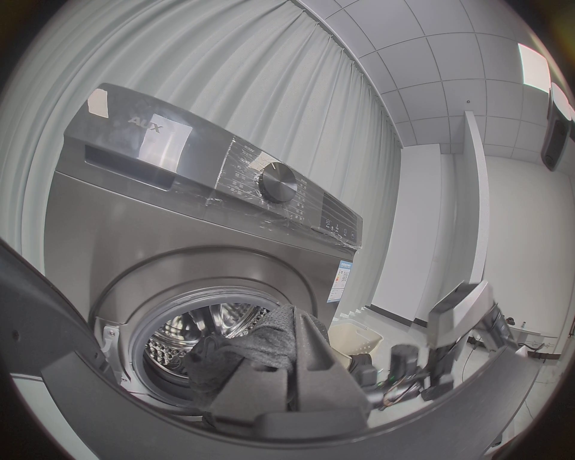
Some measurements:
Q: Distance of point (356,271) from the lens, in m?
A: 1.575
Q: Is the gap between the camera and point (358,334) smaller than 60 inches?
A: Yes
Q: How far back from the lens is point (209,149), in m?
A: 0.164
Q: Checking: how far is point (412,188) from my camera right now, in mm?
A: 2080
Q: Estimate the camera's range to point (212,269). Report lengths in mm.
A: 199
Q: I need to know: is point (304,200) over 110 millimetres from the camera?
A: Yes
